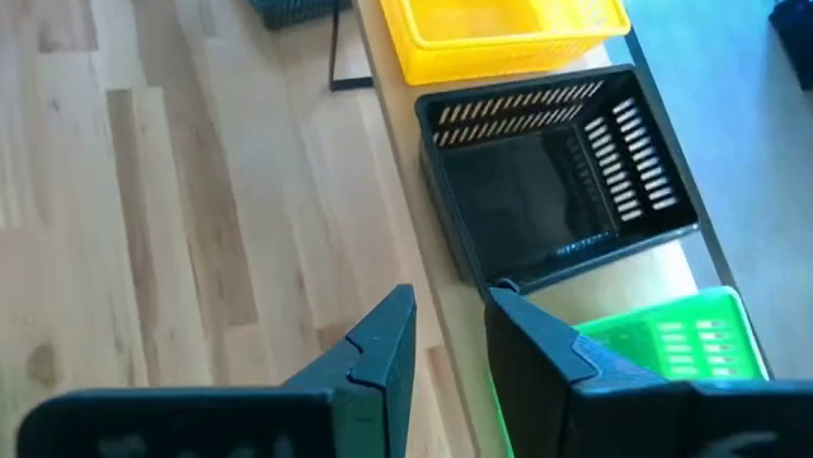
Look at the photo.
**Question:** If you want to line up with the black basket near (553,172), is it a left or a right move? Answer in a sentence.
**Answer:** The black basket near (553,172) is positioned to the gripper's right.

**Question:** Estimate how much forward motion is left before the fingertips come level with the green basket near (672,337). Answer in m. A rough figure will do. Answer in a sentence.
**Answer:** Looking down the gripper's axis, the fingertips are behind the green basket near (672,337) by 0.13 metres.

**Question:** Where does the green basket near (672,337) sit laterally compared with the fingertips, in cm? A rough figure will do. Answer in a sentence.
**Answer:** Measured left/right from the fingertips, the green basket near (672,337) sits 16 centimetres to the right.

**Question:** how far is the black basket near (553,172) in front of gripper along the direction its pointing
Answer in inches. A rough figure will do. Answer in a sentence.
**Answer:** The forward offset of the black basket near (553,172) from the gripper's fingertips along the tool axis is 8 inches.

